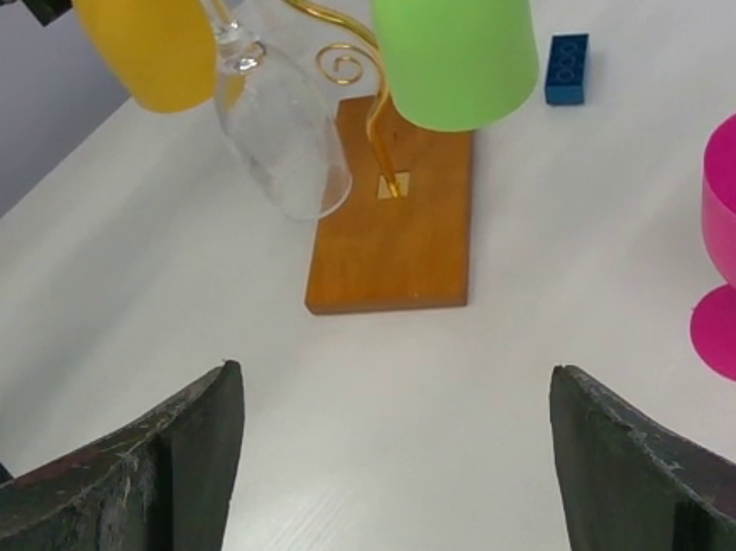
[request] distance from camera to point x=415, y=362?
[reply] Approximately 515 mm.
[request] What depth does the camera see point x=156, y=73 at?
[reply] Approximately 436 mm.
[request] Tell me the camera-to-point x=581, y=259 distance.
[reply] Approximately 520 mm.
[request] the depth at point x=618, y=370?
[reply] Approximately 467 mm.
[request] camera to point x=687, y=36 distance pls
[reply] Approximately 604 mm.
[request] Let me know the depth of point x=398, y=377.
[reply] Approximately 512 mm.
